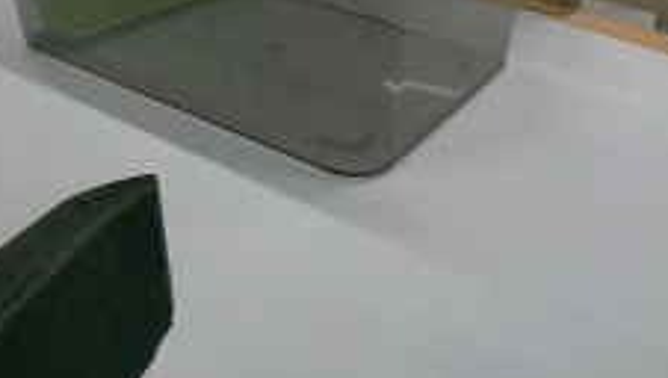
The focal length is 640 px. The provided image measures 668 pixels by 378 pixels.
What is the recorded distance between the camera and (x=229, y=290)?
217 mm

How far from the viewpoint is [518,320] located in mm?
207

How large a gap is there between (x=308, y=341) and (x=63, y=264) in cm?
13.6

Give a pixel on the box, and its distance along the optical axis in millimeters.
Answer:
(261, 25), 253 millimeters

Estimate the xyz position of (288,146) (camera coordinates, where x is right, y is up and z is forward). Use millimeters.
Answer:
(-19, 18, 278)

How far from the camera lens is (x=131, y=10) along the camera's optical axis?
0.963ft

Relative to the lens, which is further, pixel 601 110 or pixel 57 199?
pixel 601 110

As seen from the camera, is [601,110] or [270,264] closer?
[270,264]

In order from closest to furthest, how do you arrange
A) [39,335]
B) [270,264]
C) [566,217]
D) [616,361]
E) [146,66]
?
[39,335], [616,361], [270,264], [566,217], [146,66]

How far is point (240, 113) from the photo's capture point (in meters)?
0.285

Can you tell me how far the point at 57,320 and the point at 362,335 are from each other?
141 mm

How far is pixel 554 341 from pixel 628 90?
0.207 meters

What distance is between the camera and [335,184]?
0.877ft

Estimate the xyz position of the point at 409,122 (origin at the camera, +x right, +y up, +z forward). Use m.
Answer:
(0.033, 0.029, 0.273)

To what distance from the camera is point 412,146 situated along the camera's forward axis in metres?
0.287

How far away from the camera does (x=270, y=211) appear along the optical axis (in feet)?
0.827

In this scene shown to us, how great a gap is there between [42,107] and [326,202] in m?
0.145

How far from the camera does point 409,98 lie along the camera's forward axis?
0.262 metres
